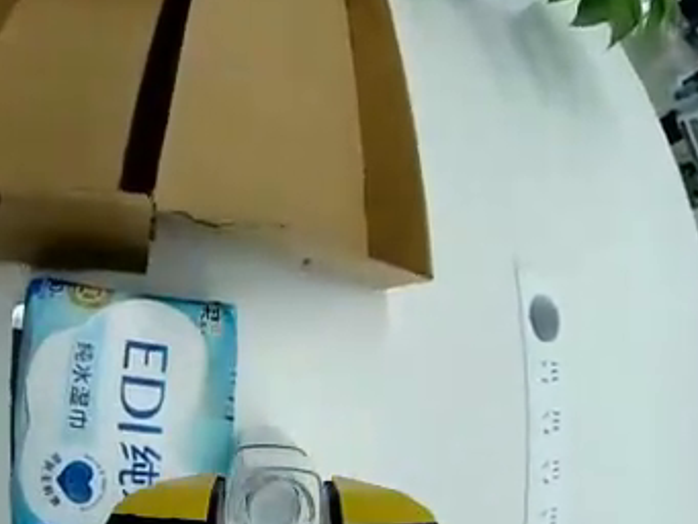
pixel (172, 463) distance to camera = 6 inches
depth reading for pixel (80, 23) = 10 inches
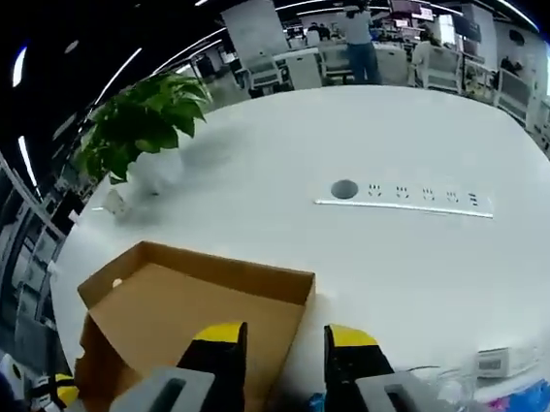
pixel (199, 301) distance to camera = 8 inches
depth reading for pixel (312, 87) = 100 inches
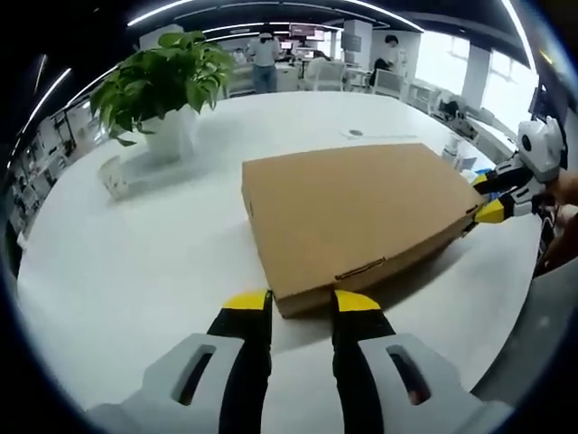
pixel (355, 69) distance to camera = 121 inches
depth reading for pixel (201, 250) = 9 inches
